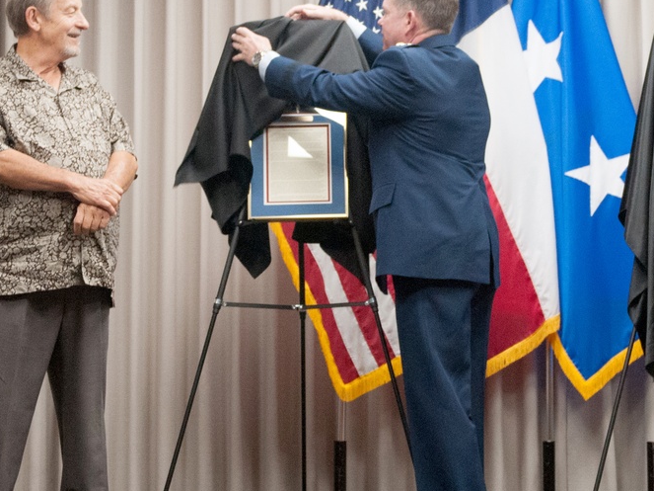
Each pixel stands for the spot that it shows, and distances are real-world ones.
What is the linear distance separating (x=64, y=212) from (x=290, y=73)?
2.33 feet

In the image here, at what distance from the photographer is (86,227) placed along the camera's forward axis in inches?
111

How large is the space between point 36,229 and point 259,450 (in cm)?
129

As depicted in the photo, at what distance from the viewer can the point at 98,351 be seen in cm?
292

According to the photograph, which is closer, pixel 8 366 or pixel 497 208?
pixel 8 366

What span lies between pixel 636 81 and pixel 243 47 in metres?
1.50

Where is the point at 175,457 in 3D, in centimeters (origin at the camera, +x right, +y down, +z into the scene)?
(-42, 58, 291)

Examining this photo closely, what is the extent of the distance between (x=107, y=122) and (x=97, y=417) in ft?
2.76

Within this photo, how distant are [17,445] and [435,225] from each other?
4.09 feet

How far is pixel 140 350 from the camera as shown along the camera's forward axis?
383 centimetres

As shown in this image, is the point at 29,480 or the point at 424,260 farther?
the point at 29,480

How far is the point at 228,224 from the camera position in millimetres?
3122

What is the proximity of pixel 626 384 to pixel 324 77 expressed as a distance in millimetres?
1609

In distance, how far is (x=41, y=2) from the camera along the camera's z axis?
9.73ft

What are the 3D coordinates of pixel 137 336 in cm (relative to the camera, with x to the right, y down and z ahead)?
(-68, 33, 383)

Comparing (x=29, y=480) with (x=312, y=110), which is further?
(x=29, y=480)

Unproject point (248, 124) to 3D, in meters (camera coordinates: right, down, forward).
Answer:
(-0.23, -0.35, 3.07)

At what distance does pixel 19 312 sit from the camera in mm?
2802

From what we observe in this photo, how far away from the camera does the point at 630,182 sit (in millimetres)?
3110

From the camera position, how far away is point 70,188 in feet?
9.17

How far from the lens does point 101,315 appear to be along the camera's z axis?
9.64 ft
